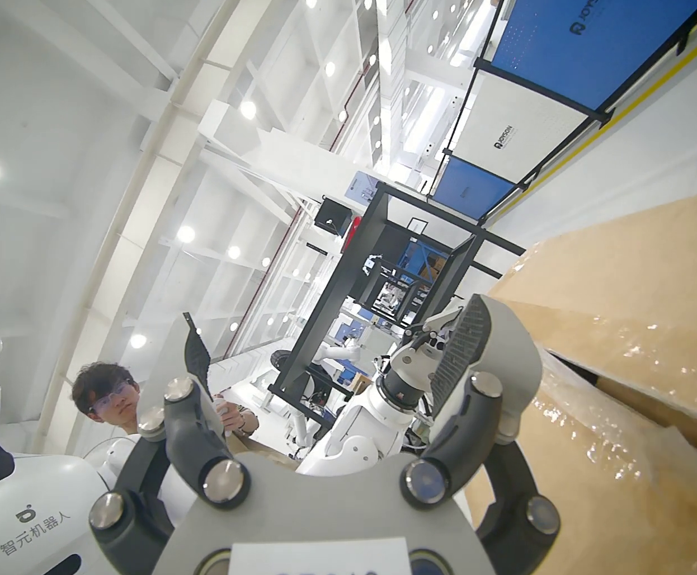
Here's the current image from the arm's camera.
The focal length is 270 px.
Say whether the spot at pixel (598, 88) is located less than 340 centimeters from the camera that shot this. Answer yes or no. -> Yes.
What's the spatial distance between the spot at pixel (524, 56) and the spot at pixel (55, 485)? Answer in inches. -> Around 114.8 inches, point to point.
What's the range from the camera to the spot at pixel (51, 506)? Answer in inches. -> Estimated at 11.5 inches.
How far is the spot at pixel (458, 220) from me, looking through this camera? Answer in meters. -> Approximately 0.807 meters.
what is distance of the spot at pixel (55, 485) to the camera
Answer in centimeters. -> About 32.0 centimeters.
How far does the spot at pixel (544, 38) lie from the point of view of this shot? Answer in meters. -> Estimated at 1.633 meters.
